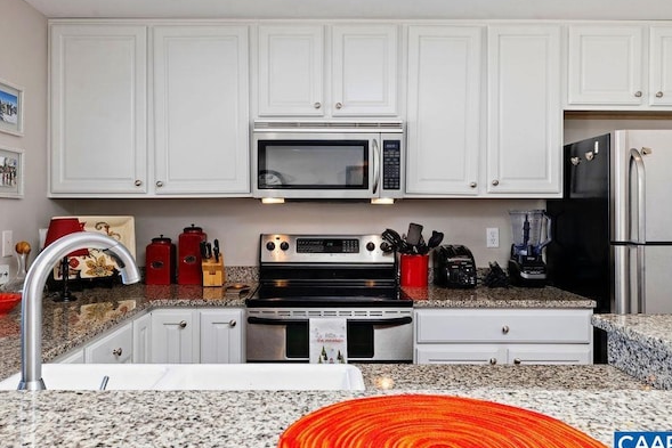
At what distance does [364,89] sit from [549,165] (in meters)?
1.10

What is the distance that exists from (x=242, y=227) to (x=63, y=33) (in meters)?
1.44

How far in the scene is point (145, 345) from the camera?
232cm

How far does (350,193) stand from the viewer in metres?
2.69

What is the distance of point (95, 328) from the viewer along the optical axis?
1.78 metres

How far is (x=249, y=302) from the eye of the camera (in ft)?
7.93

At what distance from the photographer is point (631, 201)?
2353 millimetres

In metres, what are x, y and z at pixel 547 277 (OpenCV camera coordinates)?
(1.25, 0.32, 2.99)

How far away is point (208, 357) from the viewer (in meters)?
2.44

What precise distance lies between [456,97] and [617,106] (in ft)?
2.92

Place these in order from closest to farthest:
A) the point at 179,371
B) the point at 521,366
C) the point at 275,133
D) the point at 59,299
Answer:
the point at 179,371, the point at 521,366, the point at 59,299, the point at 275,133

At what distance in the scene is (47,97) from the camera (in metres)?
2.69

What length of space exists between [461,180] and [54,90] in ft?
7.47

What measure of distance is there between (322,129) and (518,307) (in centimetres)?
135

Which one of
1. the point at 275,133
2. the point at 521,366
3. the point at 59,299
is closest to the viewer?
the point at 521,366

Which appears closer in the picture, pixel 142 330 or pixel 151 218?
pixel 142 330

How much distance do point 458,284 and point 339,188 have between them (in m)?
0.84

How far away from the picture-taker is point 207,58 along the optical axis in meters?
2.72

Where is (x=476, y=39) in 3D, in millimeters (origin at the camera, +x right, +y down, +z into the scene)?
(769, -1014, 2757)

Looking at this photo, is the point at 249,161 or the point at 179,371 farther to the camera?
the point at 249,161

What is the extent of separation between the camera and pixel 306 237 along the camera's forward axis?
9.88ft

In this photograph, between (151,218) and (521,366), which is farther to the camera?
(151,218)

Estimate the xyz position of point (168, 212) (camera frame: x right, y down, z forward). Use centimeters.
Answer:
(-103, -7, 305)
